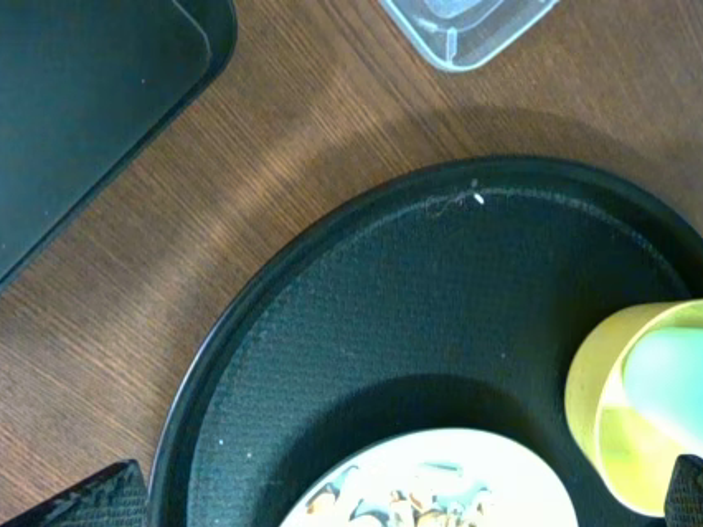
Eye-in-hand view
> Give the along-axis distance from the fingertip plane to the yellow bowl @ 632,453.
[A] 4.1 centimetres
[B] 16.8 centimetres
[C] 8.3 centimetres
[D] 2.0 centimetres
B
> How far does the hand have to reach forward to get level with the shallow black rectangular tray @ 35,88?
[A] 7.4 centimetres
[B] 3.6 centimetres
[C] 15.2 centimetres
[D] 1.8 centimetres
C
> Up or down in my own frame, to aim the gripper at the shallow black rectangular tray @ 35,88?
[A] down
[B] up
B
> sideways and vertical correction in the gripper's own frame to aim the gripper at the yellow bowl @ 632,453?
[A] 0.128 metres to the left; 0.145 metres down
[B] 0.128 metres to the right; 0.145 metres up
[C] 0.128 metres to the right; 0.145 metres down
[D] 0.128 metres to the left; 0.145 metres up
C
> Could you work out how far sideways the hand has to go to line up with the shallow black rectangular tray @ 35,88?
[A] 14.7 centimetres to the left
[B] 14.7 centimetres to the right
A
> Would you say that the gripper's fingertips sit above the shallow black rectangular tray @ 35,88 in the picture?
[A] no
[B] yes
A
